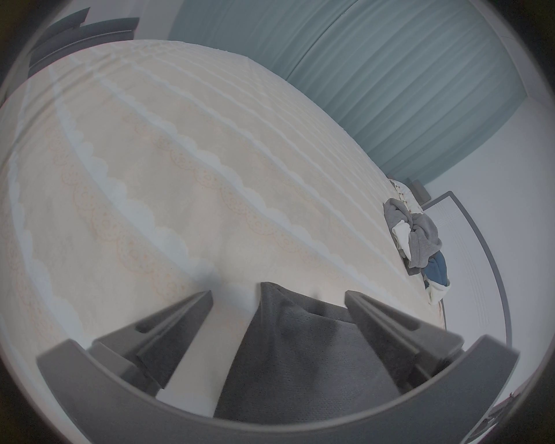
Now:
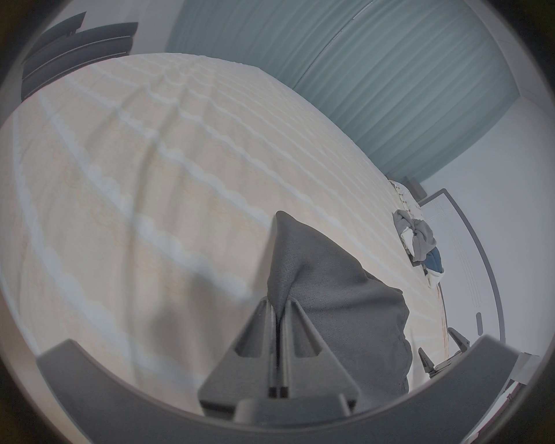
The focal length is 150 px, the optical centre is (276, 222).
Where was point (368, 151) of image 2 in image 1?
[367, 148]
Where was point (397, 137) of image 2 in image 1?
[398, 133]
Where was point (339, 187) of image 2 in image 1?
[272, 134]
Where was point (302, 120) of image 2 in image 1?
[264, 85]
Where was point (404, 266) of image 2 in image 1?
[393, 273]
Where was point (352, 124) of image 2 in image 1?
[349, 117]
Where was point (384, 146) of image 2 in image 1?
[385, 142]
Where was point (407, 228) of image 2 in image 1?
[402, 221]
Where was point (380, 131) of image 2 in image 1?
[380, 125]
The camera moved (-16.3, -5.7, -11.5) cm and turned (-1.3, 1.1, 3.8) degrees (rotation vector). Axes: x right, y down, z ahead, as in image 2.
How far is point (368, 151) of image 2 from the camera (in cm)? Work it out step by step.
In image 1: (367, 148)
Lens distortion: too large to triangulate
Depth ≈ 131.1 cm
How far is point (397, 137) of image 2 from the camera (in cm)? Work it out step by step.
In image 1: (398, 133)
Lens distortion: too large to triangulate
Depth ≈ 110.0 cm
